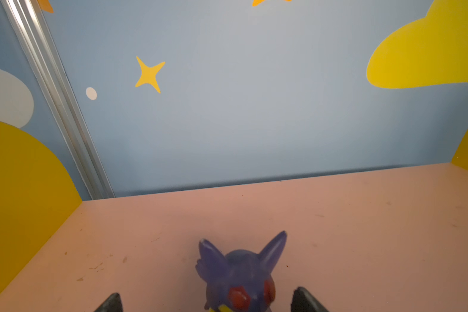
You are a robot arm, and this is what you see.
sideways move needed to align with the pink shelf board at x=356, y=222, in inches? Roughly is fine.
6 in right.
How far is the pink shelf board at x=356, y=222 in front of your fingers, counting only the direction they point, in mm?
95 mm.
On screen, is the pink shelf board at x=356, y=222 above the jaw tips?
Yes.
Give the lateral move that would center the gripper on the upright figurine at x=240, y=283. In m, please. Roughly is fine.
0.02 m right.
